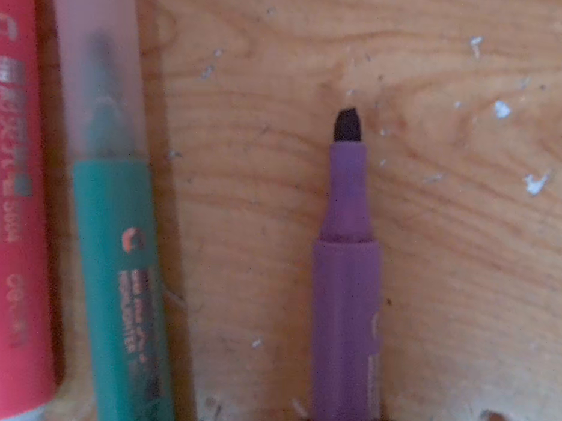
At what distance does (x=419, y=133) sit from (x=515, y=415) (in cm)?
6.7

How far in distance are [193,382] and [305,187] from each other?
0.052 m

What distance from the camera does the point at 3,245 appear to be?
95 millimetres

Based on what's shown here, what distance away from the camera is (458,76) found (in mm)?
89

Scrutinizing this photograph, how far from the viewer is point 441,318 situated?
0.092 m

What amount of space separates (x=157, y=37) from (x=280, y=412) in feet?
0.289

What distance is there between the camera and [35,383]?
9.8 cm

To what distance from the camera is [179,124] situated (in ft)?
0.328

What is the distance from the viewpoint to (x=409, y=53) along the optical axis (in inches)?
3.57

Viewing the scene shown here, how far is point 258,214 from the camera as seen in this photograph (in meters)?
0.097

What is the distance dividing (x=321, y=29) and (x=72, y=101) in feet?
0.184

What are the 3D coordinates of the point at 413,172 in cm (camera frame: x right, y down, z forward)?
(3.1, -0.8, 9.1)

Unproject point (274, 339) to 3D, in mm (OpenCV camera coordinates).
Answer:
(-1, 29, 98)

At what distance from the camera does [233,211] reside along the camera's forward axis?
3.87 inches

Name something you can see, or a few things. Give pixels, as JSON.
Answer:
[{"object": "purple pen", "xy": [346, 307]}]
